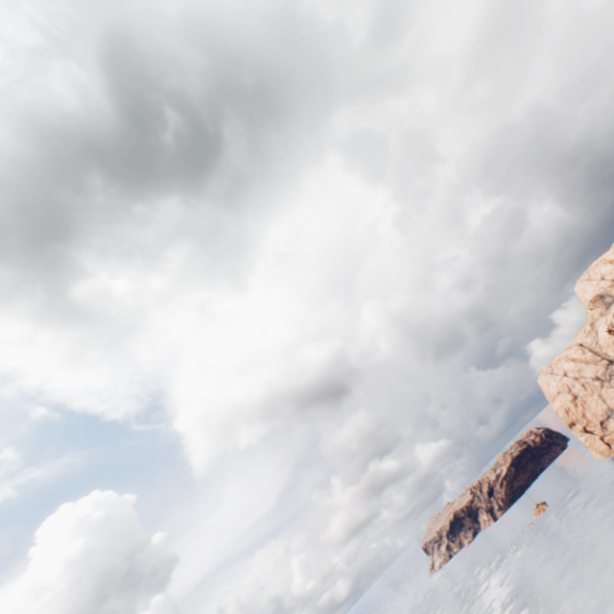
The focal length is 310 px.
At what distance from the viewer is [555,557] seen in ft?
244

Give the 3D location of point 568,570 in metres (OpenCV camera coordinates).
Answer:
(56.31, 56.72, 66.12)

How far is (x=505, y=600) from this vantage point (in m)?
78.4

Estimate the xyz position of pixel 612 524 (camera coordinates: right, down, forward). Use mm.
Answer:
(65877, 46848, 66188)

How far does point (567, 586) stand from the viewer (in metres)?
62.0

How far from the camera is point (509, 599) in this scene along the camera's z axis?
76750mm

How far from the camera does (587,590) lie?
185 ft

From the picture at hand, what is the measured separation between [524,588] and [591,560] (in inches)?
871

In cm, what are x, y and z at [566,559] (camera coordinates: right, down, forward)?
(5917, 5764, 7000)

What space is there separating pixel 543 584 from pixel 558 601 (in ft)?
35.4

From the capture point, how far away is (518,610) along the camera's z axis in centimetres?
6969

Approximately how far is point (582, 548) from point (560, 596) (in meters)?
13.3

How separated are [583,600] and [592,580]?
4.40 m

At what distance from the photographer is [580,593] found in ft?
188

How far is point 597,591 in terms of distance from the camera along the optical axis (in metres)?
54.2

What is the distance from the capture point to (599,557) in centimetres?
6103
